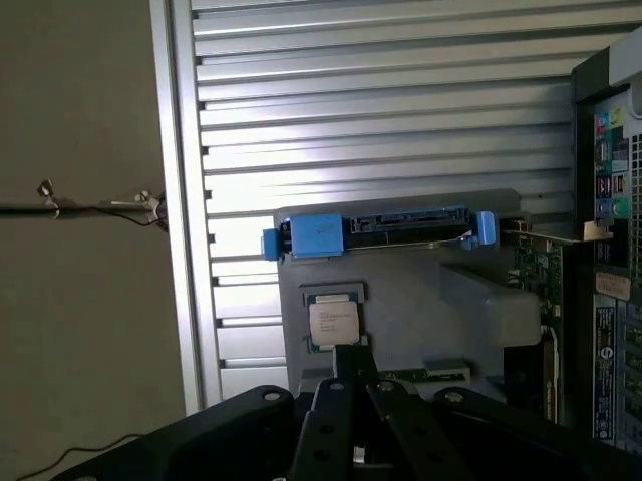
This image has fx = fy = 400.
Query: Quick check: how far is the surface at (76, 351) from the cpu at (333, 323)?
(1) 0.759 meters
(2) 0.473 meters
(3) 1.217 meters
(4) 1.951 meters
Result: 3
Query: Find the depth of the surface at (76, 351).
(1) 1.831 meters
(2) 1.231 meters
(3) 0.827 meters
Result: 2
Query: Estimate how far the surface at (93, 269) lies from the surface at (535, 287) in the physical scene.
(1) 4.843 meters
(2) 3.089 meters
(3) 1.257 meters
(4) 1.970 meters
Result: 3
